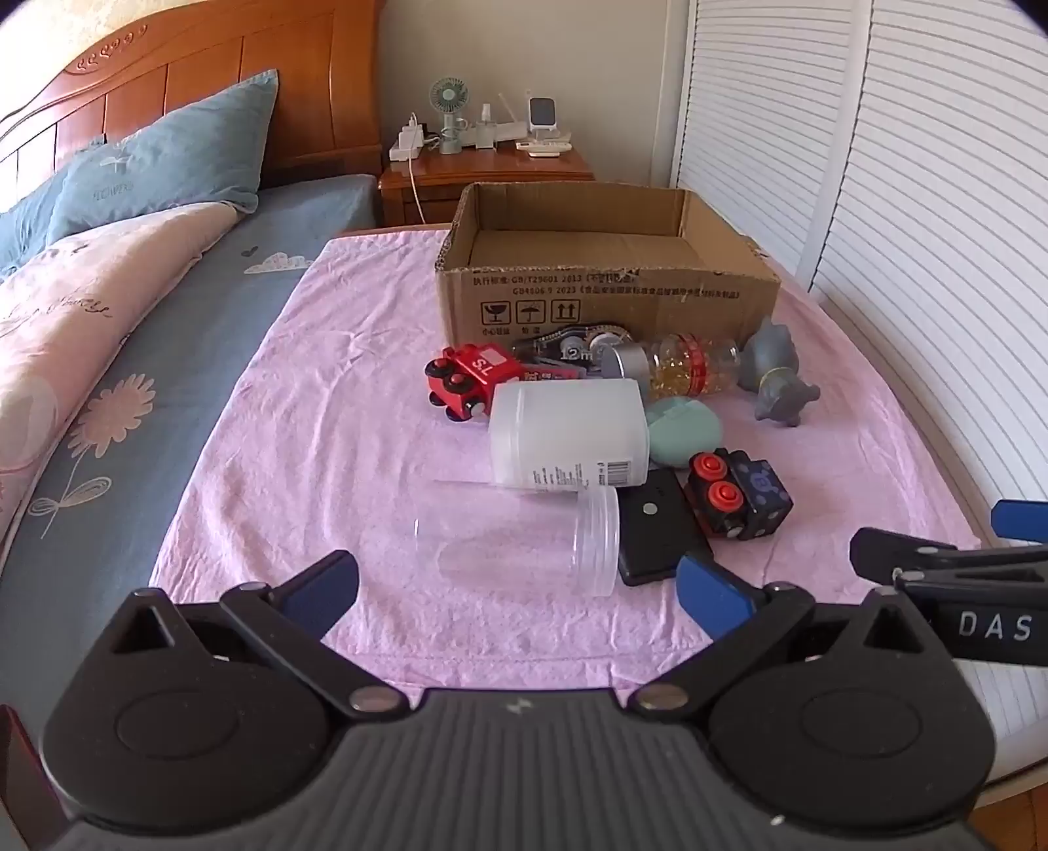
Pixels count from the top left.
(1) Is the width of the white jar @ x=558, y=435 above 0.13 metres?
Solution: No.
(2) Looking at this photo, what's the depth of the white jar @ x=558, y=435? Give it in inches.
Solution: Close to 9.7 inches.
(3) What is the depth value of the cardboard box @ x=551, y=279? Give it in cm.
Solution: 31.1 centimetres from the camera.
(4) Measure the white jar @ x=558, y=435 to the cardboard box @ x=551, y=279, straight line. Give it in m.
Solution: Looks like 0.123 metres.
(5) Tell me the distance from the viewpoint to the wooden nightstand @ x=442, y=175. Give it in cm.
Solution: 93.0 centimetres or so.
